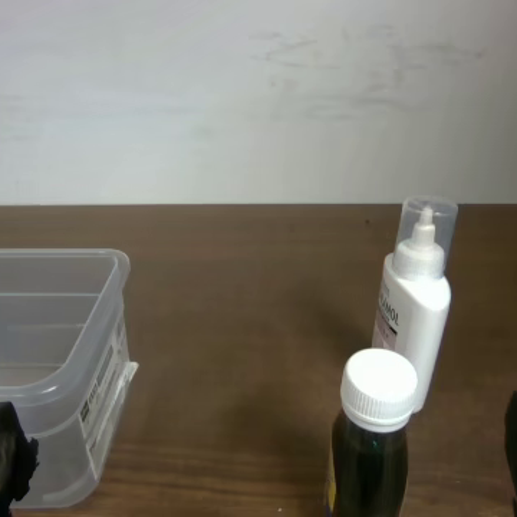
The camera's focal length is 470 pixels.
Q: Suppose the robot wants the small bottle at (368,460) to leave its view as fast as possible. Should it rotate the camera left or right?
A: left
Q: Does the left side of the frame lie nearer to the white bottle at (415,293) than the right side does?
A: no
